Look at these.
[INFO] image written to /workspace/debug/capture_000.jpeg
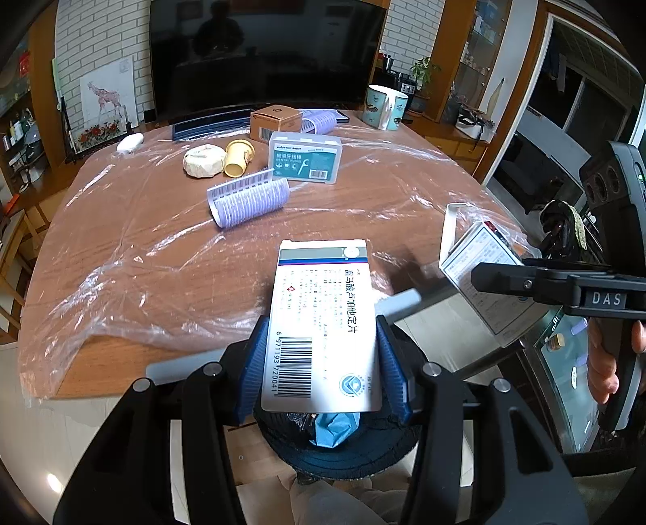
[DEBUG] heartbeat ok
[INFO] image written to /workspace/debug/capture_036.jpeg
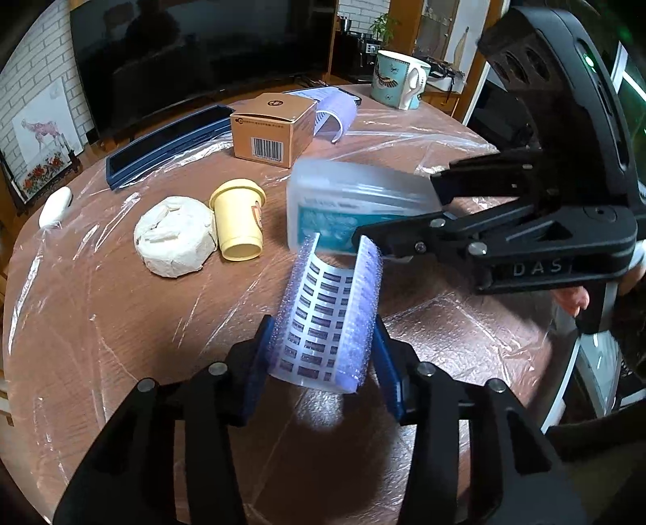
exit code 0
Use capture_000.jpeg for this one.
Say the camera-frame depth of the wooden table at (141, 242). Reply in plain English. About 19.2 cm.
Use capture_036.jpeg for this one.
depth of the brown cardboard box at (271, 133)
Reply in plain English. About 17.4 cm.
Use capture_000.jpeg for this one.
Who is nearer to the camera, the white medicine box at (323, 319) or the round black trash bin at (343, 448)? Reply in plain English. Going with the white medicine box.
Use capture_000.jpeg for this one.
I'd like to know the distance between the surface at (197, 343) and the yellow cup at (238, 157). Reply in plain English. It's about 20.8 cm.
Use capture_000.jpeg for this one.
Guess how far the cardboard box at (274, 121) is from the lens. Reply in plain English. 29.8 cm from the camera.
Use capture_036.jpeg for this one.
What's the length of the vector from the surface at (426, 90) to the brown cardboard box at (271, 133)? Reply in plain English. It's about 196.7 cm.
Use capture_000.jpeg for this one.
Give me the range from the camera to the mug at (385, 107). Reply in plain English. About 39.5 cm from the camera.
